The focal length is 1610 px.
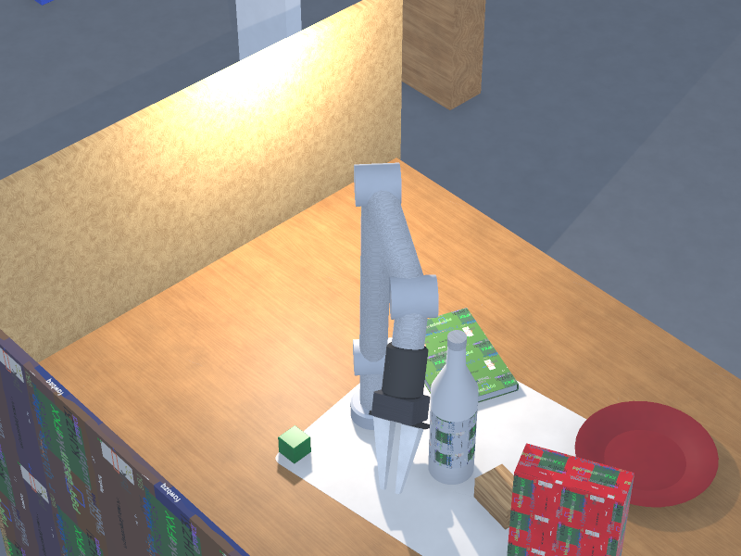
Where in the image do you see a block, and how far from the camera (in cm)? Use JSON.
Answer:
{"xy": [496, 493], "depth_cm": 257.4}

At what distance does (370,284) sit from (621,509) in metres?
0.507

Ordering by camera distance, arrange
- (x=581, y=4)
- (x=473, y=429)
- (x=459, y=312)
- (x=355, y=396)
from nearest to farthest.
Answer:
(x=473, y=429) < (x=355, y=396) < (x=459, y=312) < (x=581, y=4)

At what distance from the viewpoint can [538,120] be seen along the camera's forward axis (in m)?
4.757

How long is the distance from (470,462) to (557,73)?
8.263 ft

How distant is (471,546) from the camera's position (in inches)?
100.48

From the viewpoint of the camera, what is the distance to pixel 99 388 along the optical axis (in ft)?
9.238

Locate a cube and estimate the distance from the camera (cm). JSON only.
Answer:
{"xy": [295, 444], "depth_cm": 266.4}

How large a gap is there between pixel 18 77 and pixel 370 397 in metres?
2.600

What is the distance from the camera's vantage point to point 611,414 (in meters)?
2.743

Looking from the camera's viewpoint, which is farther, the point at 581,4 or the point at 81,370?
the point at 581,4

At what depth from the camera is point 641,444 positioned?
270.9 centimetres

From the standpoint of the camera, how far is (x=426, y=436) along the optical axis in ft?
8.951

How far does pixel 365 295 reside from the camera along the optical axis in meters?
2.497

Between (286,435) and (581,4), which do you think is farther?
(581,4)

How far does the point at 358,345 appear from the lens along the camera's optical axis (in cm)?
265.3

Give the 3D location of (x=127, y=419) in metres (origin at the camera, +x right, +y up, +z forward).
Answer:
(-0.418, -0.243, 2.761)

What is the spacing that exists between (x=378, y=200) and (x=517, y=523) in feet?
1.811

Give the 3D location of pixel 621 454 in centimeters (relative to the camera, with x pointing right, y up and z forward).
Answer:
(42.1, -29.6, 269.2)
